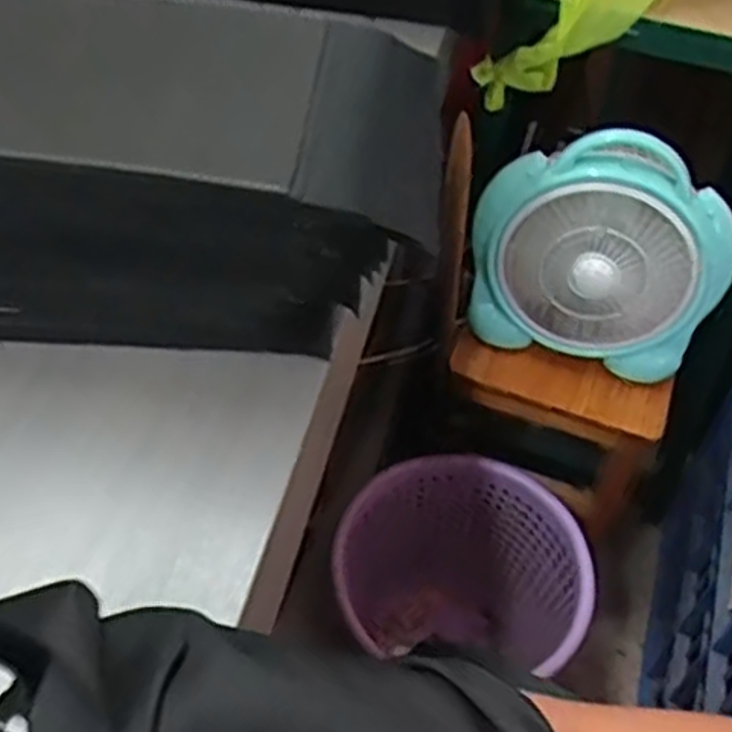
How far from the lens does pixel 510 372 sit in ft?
3.17

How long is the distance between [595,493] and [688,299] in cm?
50.4

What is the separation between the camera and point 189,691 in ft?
1.14

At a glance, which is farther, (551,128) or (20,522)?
(551,128)

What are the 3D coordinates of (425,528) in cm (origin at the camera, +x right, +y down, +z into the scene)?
(7.3, 20.1, 114.5)

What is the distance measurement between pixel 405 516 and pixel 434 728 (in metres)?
0.79

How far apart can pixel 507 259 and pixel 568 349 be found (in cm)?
12.0

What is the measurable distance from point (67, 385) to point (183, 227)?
0.14 m

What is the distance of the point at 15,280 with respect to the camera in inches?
20.11

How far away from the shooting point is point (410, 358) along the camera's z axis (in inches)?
40.96

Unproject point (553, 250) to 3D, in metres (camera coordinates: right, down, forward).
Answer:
(0.179, -0.111, 0.890)

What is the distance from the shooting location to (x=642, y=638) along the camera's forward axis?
3.950 ft

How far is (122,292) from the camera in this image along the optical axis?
1.691ft

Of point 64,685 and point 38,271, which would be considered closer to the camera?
point 64,685

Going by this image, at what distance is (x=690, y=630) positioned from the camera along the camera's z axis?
3.516ft

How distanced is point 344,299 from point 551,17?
46.5cm

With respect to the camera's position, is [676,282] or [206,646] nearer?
[206,646]

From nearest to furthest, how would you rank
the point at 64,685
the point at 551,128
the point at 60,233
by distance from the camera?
the point at 64,685 < the point at 60,233 < the point at 551,128

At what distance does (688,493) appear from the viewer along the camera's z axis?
48.10 inches

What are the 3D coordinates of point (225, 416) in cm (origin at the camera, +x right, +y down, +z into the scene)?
(-8.2, 2.9, 53.5)

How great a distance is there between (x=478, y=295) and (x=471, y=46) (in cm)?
24.3

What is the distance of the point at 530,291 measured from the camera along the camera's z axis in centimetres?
92.5

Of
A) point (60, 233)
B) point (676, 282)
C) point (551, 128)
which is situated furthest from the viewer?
point (551, 128)
